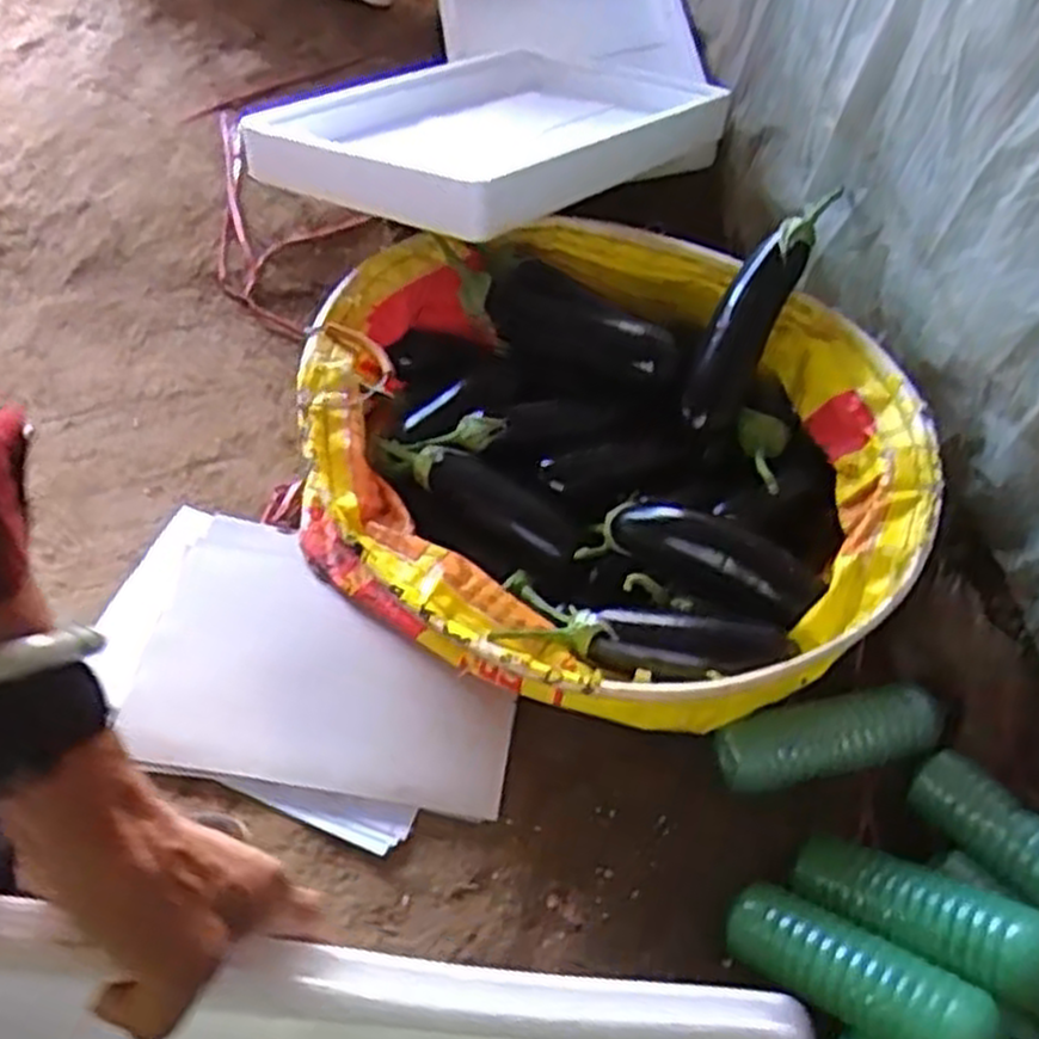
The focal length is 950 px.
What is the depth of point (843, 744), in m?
0.914
